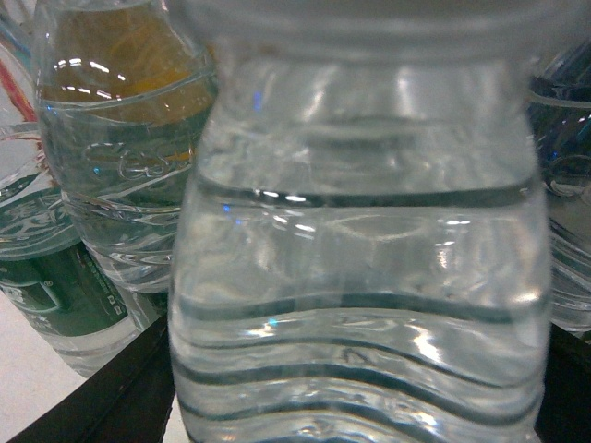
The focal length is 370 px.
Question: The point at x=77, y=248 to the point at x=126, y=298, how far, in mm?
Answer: 32

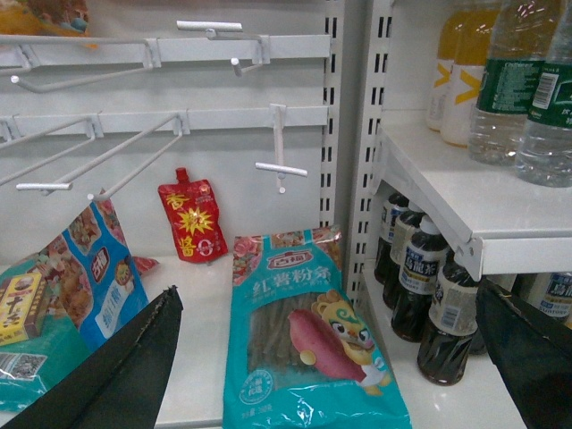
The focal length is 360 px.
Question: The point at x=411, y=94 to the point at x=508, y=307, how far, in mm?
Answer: 557

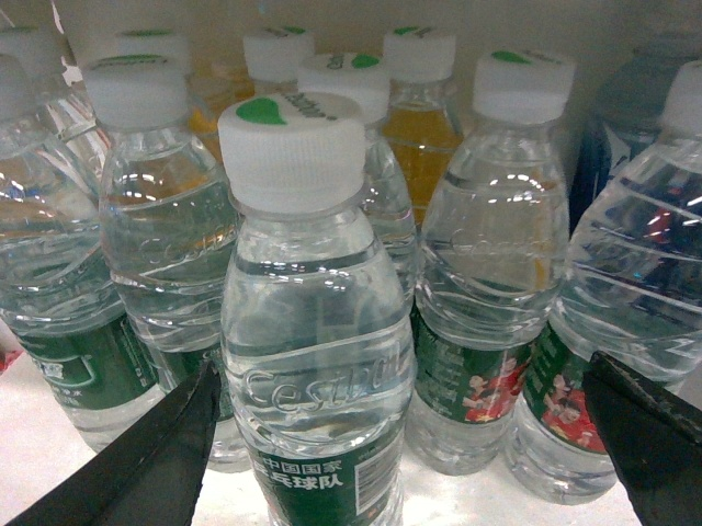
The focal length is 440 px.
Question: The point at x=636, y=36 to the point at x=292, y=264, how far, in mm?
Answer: 331

